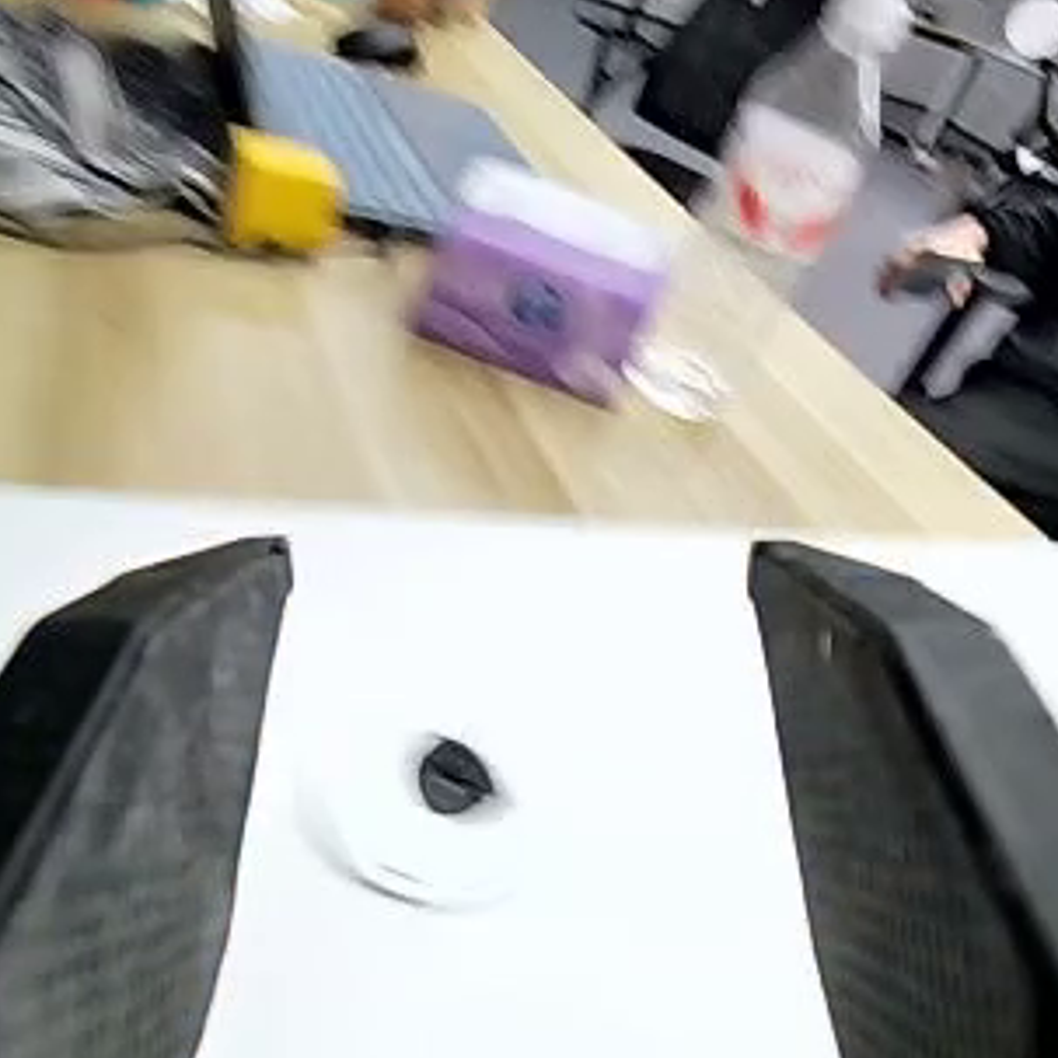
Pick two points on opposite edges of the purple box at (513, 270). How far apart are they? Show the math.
True size ≈ 11.5 cm
Endpoints: (443, 240), (644, 328)
Size in pixels = √((644 - 443)² + (328 - 240)²) = 219 px
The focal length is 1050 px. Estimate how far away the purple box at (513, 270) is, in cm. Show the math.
Depth = focal length · true size / size in pixels = 1050 · 11.5 / 219 = 55.1 cm
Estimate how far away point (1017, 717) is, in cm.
6.5
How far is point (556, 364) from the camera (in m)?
0.57
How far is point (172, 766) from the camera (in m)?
0.07
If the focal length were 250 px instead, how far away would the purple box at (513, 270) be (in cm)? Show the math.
Depth = focal length · true size / size in pixels = 250 · 11.5 / 219 = 13.1 cm
